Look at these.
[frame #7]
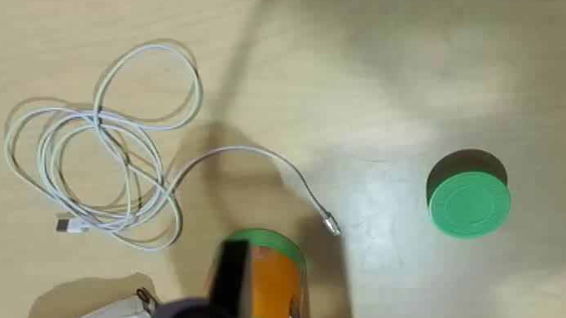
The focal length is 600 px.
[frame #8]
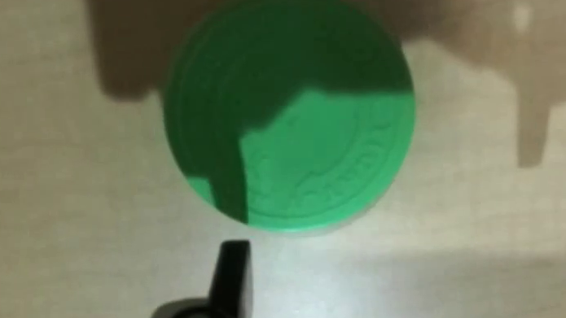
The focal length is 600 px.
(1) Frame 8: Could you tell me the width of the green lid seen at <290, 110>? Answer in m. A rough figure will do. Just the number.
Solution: 0.07
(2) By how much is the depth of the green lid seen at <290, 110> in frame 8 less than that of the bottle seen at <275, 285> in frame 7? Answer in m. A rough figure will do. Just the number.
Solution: 0.34
